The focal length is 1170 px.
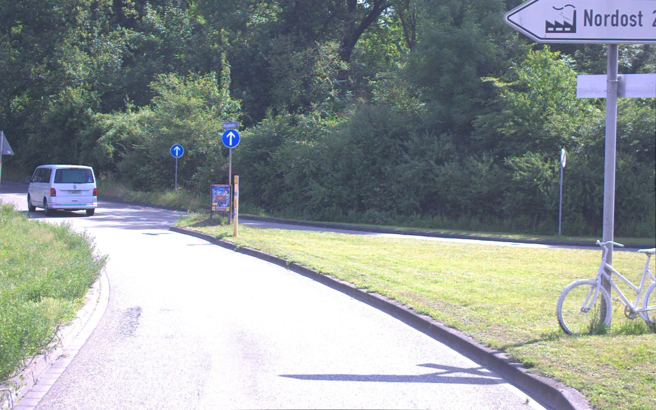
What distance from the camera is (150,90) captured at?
67197 millimetres

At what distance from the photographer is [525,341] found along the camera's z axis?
1236cm

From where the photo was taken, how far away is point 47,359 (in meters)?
9.93

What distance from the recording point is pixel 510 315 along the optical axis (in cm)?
1493

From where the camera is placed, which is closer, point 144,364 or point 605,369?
point 605,369

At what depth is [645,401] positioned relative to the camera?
8.74 metres

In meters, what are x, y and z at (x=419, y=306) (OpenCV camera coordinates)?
(1.28, 1.45, 16.09)

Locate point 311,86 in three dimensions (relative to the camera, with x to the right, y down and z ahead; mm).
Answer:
(-760, -6017, 62035)

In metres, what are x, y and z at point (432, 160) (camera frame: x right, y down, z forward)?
(4.11, -1.56, 45.00)

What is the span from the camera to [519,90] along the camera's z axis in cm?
4436

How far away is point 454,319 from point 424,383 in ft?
13.9

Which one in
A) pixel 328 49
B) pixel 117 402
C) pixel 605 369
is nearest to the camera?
pixel 117 402

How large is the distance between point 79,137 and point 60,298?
2069 inches

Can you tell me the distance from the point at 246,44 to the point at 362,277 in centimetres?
4656

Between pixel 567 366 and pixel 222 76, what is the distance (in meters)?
47.1

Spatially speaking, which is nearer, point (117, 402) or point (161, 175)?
point (117, 402)

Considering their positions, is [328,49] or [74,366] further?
[328,49]

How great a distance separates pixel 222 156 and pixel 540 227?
18692 millimetres

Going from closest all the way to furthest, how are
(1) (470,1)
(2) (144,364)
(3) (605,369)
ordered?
(3) (605,369) → (2) (144,364) → (1) (470,1)

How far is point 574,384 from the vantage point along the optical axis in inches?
371

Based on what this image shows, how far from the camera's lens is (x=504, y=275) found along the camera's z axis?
2325 cm

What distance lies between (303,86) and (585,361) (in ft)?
174

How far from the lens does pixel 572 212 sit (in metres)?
40.5
